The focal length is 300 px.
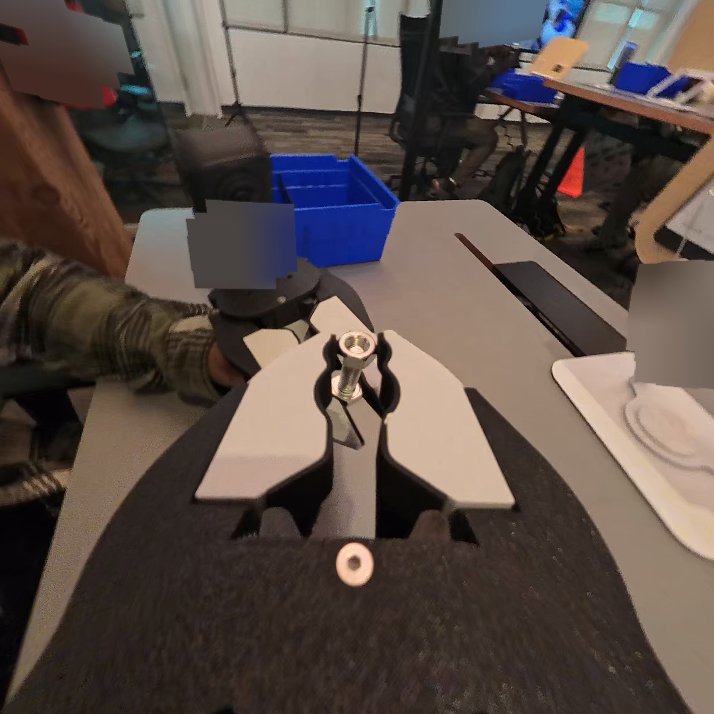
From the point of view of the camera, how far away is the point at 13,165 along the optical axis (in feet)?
1.55

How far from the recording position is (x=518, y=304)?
1.583 feet

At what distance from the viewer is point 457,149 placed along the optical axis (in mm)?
2217

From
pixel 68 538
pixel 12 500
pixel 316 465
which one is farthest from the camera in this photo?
pixel 12 500

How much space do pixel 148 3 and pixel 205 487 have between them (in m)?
5.00

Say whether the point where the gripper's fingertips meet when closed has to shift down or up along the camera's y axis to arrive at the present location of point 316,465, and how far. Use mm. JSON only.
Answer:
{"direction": "down", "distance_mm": 34}

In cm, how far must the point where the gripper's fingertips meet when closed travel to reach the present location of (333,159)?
55.0

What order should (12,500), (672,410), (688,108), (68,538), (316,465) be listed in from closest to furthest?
(316,465) < (68,538) < (12,500) < (672,410) < (688,108)

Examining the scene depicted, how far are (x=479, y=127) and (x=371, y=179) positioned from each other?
6.991 feet

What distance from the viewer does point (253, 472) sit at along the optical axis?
2.66 inches

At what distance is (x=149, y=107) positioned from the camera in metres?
1.95

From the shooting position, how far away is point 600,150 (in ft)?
6.84

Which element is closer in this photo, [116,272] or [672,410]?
[672,410]

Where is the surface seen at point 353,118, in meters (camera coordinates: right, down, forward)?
(-0.055, -3.367, 4.228)

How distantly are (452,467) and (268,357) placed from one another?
0.414 feet

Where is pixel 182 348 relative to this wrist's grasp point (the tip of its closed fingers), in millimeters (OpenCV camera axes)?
(-147, 2, 108)

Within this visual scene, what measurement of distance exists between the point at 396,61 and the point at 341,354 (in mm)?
5558

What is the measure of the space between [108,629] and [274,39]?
5232 millimetres

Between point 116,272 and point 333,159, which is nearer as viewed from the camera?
point 333,159

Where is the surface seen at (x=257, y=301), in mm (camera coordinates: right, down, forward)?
(-64, -36, 193)

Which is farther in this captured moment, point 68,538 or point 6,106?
point 6,106

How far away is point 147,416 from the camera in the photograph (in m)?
0.30

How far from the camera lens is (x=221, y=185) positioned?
5.96 inches

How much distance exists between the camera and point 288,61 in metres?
3.69

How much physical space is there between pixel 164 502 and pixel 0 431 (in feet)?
1.32

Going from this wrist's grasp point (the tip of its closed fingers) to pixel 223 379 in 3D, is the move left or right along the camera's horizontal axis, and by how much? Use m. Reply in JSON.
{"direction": "left", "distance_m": 0.104}

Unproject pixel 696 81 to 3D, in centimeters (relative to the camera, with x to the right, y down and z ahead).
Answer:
(154.1, -124.9, 136.1)
